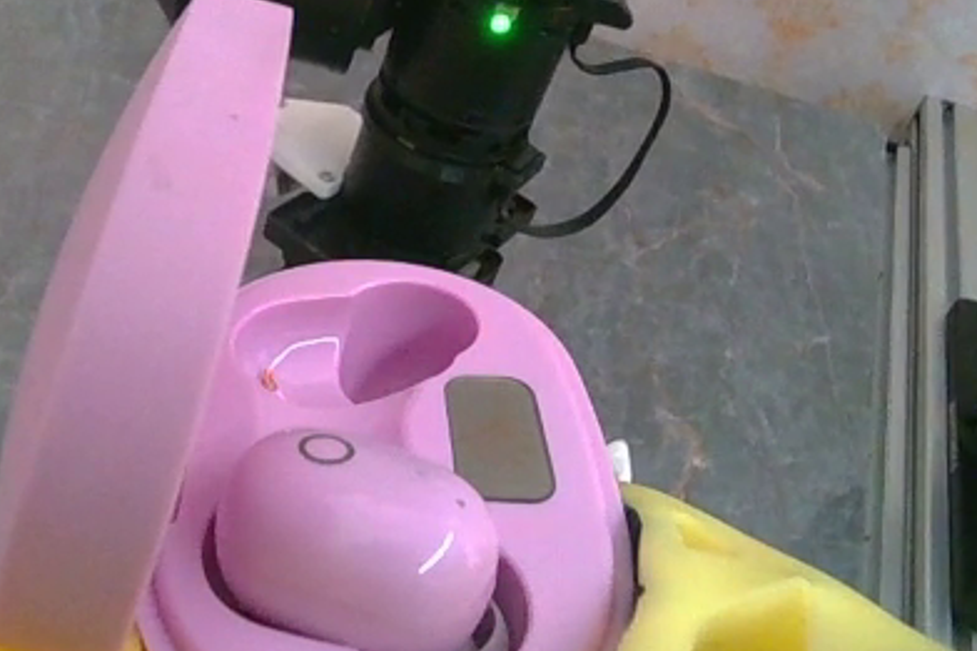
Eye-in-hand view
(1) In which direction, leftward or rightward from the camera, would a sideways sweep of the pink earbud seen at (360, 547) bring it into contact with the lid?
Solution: leftward
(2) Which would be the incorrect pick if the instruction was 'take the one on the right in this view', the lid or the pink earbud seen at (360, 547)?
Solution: the lid
